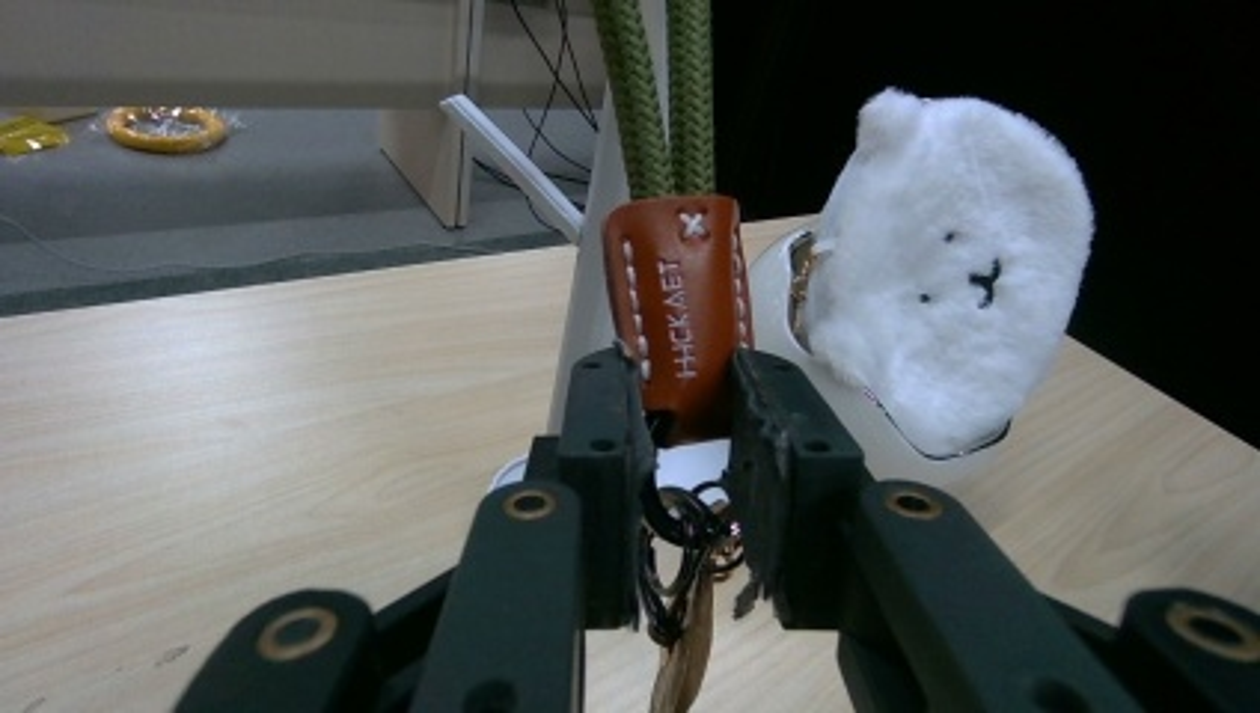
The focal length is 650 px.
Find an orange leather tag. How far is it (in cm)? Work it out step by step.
Position in the image: (670, 236)
Edges: (666, 196), (698, 438)
Size in the image = sqrt((698 - 666)^2 + (438 - 196)^2) = 244 px
Actual size ≈ 3.5 cm
Depth = focal length * actual size / size in the image = 650 * 3.5 / 244 = 9.3 cm
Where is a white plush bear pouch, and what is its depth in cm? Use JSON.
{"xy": [952, 236], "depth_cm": 26.1}
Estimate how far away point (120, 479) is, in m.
0.246
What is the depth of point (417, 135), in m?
1.773
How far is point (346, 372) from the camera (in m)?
0.317
